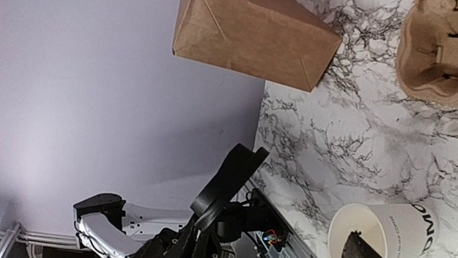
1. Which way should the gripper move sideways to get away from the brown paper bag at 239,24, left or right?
right
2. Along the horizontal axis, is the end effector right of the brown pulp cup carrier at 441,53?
no
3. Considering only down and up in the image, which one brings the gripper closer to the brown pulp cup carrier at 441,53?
up
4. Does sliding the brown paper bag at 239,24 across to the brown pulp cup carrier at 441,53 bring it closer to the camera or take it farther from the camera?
closer
